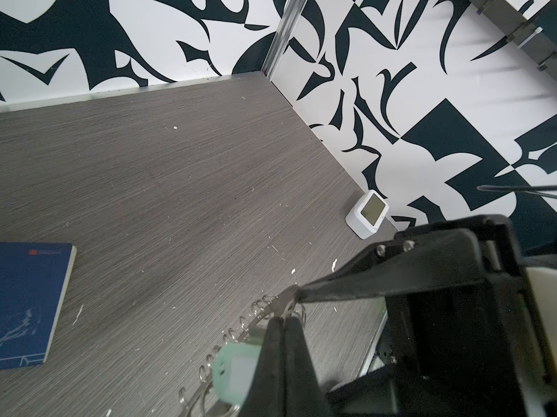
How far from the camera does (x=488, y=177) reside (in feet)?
1.88

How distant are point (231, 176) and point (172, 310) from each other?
274 mm

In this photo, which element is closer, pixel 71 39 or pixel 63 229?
pixel 63 229

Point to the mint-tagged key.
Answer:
[233, 372]

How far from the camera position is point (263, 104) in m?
0.70

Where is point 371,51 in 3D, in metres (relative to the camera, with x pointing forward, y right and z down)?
(0.612, 0.252, -0.396)

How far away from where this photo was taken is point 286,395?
0.209 ft

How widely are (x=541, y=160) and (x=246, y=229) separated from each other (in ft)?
2.16

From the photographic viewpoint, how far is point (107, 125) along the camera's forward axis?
0.45 metres

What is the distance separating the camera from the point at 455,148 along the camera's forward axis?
59.0 cm

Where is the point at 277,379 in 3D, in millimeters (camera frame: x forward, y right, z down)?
(66, 0, 44)

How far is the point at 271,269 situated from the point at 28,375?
0.33 metres

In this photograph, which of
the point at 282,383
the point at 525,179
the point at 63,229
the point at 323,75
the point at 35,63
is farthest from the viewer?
the point at 323,75

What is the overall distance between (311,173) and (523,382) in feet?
1.92

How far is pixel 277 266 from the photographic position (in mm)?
473

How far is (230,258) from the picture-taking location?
437 millimetres

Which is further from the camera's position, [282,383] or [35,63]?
[35,63]

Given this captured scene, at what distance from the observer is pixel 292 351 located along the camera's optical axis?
75 mm
